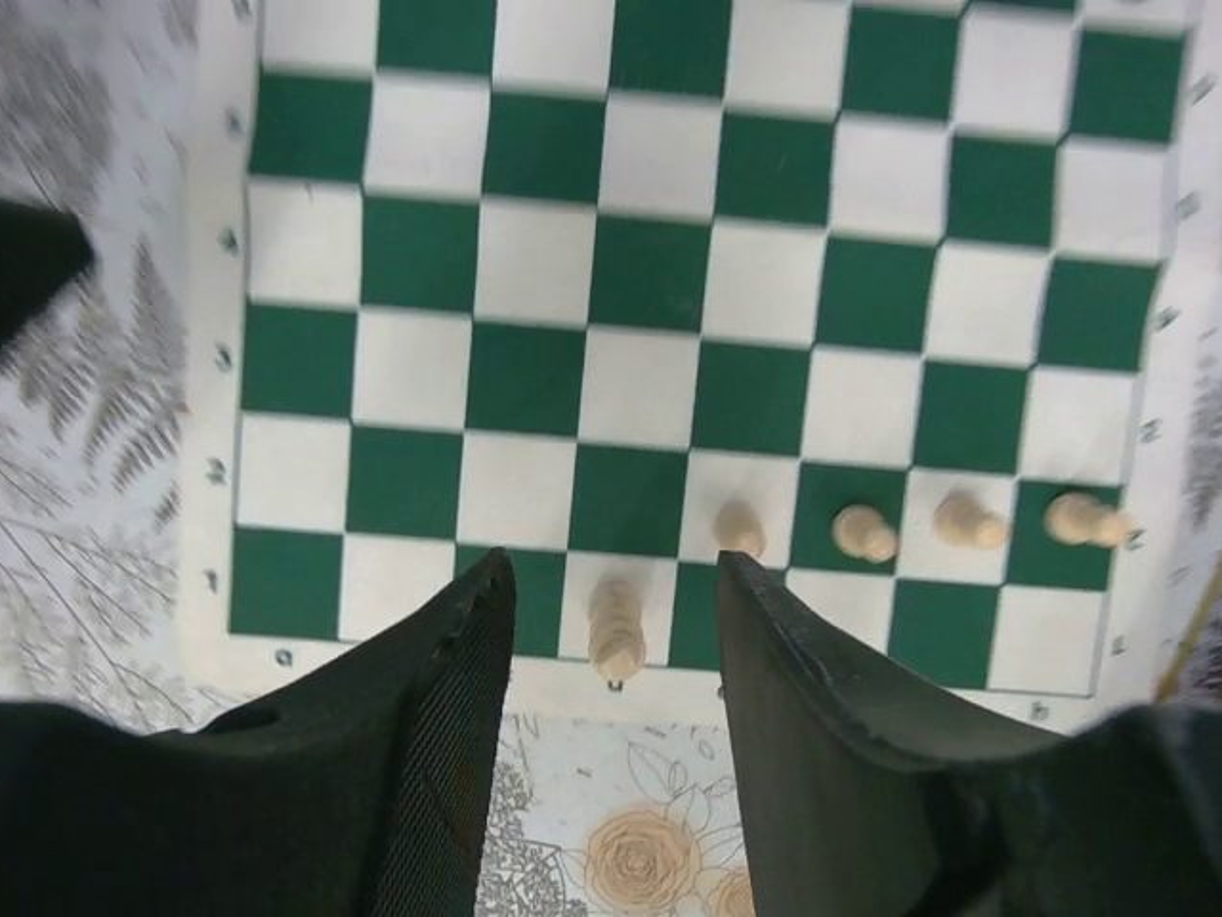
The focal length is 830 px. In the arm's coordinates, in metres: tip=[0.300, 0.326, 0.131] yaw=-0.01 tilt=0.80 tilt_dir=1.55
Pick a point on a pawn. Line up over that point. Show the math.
Pawn: at (863, 533)
Where the gripper would land: (614, 493)
Offset right in the picture ~ 0.078 m
Offset up in the picture ~ -0.011 m
Picture right, in the arm's axes = (cos(yaw), sin(yaw)) = (cos(-0.01), sin(-0.01)) = (1.000, -0.010)
Picture up, in the arm's axes = (-sin(yaw), cos(yaw)) = (0.010, 1.000)
Move = offset right * picture right + offset up * picture up = 0.078 * (1.000, -0.010) + (-0.011) * (0.010, 1.000) = (0.078, -0.012) m
Target = tip + move = (0.300, 0.326) + (0.078, -0.012) = (0.378, 0.314) m
Length of the move = sqrt(0.078**2 + (-0.012)**2) = 0.079 m
Lined up before the move (within 0.02 m)? 0.079 >= 0.02, so no
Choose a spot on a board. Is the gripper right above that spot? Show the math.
Board: at (655, 258)
Where the gripper would land: (614, 493)
Offset right in the picture ~ 0.014 m
Offset up in the picture ~ 0.076 m
Picture right, in the arm's axes = (cos(yaw), sin(yaw)) = (cos(-0.01), sin(-0.01)) = (1.000, -0.010)
Picture up, in the arm's axes = (-sin(yaw), cos(yaw)) = (0.010, 1.000)
Move = offset right * picture right + offset up * picture up = 0.014 * (1.000, -0.010) + 0.076 * (0.010, 1.000) = (0.015, 0.076) m
Target = tip + move = (0.300, 0.326) + (0.015, 0.076) = (0.315, 0.402) m
Length of the move = sqrt(0.015**2 + 0.076**2) = 0.077 m
Lined up (within 0.02 m)? 0.077 >= 0.02, so no
